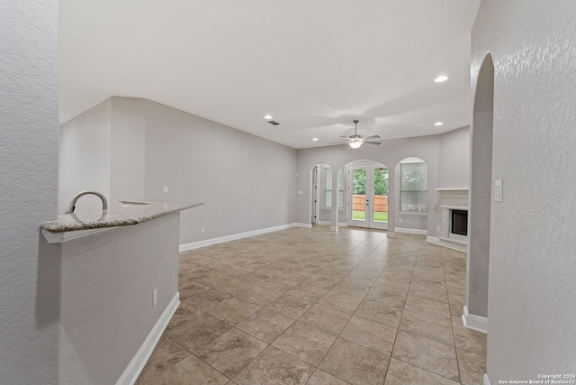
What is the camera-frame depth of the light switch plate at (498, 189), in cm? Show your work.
Edges: (498, 179), (498, 202)
Physical size across the view ≈ 13.4 cm
Size in pixels = 202 - 179 = 23 px
Focal length ≈ 230 px
Distance = focal length × physical size / size in pixels = 230 × 13.4 / 23 = 134.0 cm
